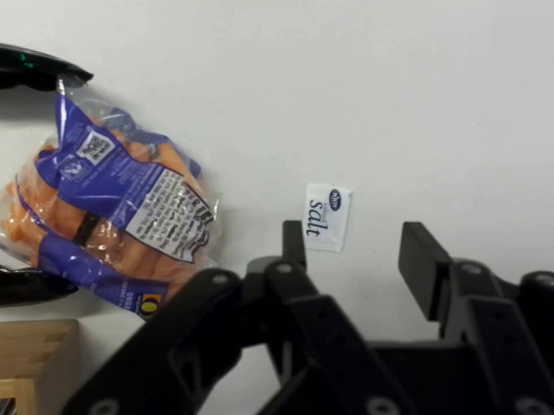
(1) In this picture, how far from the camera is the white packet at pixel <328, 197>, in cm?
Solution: 24.0
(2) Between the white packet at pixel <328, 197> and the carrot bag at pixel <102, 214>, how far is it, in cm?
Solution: 12.0
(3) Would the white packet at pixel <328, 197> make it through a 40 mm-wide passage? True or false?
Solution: true
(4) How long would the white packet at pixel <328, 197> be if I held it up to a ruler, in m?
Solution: 0.038
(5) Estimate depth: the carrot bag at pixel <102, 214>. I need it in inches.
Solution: 7.3
